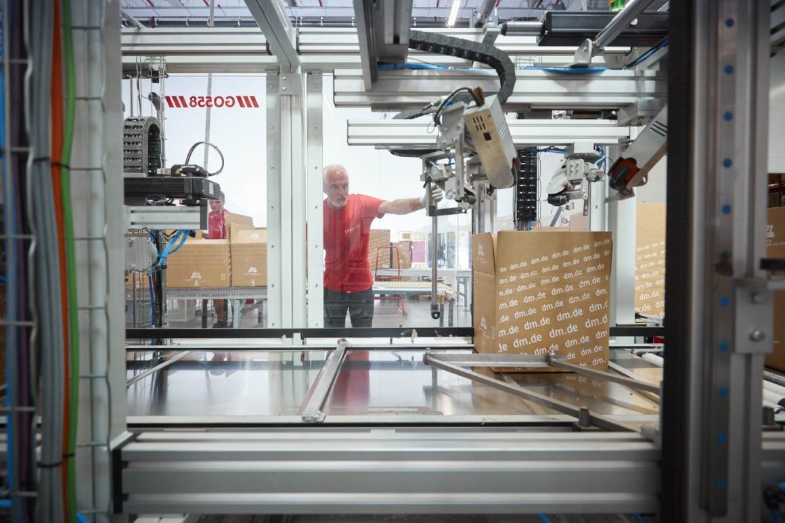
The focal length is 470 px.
Find which of the dark work trousers and the horizontal aluminum beam at (388, 470) lies farther from the camera.
the dark work trousers
Please tell me how long the horizontal aluminum beam at (388, 470) is.
~4.5 feet
